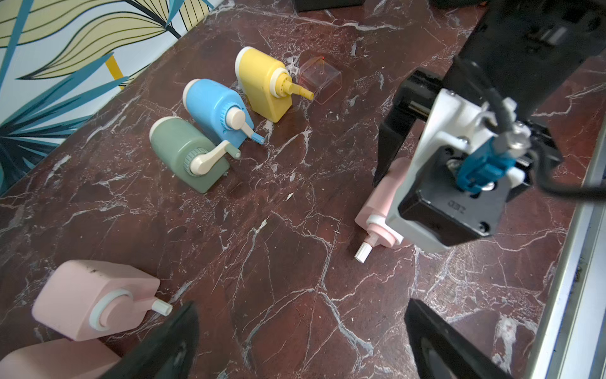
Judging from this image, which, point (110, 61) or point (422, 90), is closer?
point (422, 90)

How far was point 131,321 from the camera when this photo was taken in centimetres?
23.3

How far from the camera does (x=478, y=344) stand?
217 mm

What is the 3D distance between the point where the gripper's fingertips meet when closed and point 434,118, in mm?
128

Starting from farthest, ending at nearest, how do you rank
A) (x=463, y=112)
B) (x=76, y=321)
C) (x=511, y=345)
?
(x=511, y=345) → (x=76, y=321) → (x=463, y=112)

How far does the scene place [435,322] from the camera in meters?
0.08

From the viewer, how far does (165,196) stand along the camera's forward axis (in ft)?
1.05

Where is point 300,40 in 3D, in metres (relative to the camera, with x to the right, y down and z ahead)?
(-0.003, -0.269, 0.413)

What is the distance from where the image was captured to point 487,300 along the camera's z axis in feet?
0.75

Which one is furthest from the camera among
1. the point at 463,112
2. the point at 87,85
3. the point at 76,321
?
the point at 87,85

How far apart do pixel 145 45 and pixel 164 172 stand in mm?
302

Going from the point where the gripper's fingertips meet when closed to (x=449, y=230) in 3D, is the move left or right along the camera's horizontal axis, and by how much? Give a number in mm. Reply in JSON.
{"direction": "right", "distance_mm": 69}

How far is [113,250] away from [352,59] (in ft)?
1.55

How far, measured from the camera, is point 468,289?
23.5 cm

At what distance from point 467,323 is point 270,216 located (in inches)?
9.83

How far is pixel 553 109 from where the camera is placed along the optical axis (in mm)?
303

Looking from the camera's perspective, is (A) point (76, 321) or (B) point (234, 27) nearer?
(A) point (76, 321)

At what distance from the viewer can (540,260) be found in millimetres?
237

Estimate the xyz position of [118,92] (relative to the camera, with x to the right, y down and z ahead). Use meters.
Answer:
(-0.384, -0.188, 0.442)

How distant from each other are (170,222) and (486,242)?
41.1 centimetres

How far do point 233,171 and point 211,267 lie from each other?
0.13 metres

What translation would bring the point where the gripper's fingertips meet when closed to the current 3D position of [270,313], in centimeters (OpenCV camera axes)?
(-3.8, 8.7, 15.3)

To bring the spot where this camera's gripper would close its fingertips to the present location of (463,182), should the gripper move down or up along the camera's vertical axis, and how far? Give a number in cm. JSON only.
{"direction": "up", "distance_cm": 5.3}

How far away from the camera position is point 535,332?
215mm

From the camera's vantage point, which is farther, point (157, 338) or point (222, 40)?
point (222, 40)

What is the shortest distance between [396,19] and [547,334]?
1.593ft

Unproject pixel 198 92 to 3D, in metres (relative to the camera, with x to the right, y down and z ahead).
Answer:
(-0.134, -0.115, 0.273)
